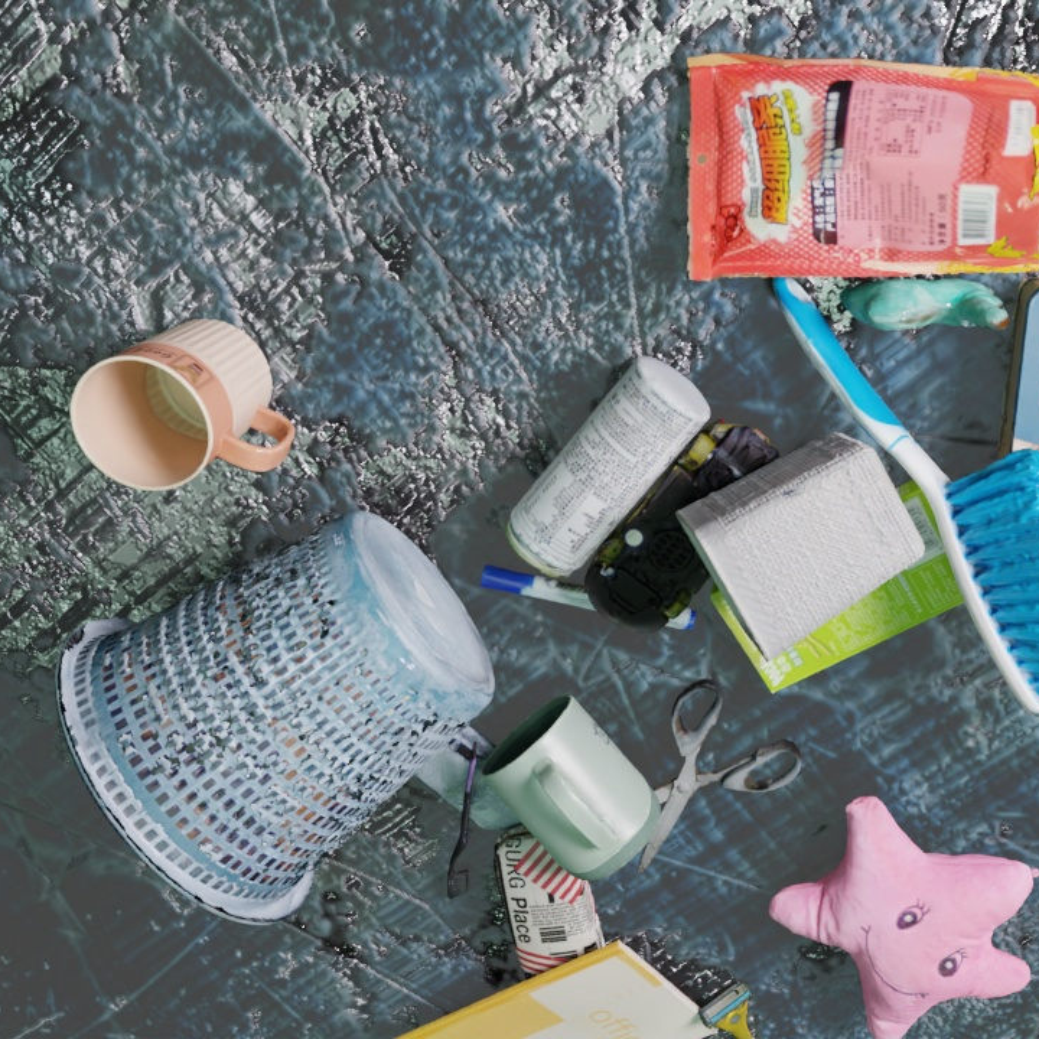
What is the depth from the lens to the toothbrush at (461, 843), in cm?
93.9
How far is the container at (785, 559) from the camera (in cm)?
78.7
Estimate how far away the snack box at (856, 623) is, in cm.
86.7
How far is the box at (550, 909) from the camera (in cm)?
97.9
